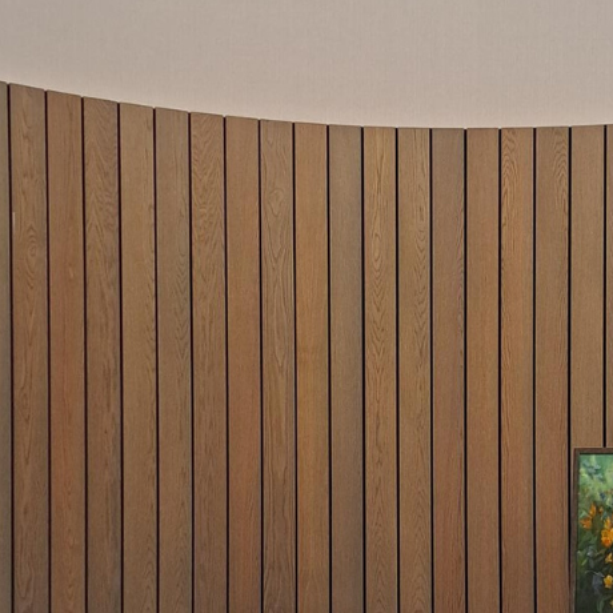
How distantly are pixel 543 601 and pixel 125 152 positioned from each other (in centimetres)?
257

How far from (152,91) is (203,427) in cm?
143

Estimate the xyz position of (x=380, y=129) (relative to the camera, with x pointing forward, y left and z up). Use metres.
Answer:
(6.14, -0.32, 0.77)

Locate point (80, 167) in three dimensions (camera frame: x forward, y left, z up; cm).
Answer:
(567, 89, 55)

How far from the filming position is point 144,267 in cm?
578

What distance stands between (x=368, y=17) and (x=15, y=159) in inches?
70.3

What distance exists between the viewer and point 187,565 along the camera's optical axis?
5817 mm

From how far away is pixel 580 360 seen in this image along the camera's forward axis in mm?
6057

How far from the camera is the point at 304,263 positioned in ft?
19.9

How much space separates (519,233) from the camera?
6124 mm

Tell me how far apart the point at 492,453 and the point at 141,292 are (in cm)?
166

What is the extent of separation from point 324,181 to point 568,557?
6.30ft

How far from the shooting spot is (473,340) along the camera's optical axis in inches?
242

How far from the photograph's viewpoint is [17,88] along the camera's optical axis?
5.55 m

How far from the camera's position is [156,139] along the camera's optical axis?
5827 millimetres

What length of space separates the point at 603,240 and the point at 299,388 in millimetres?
1447

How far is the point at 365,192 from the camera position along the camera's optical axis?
241 inches

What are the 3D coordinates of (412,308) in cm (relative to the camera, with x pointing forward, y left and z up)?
(614, -46, -1)
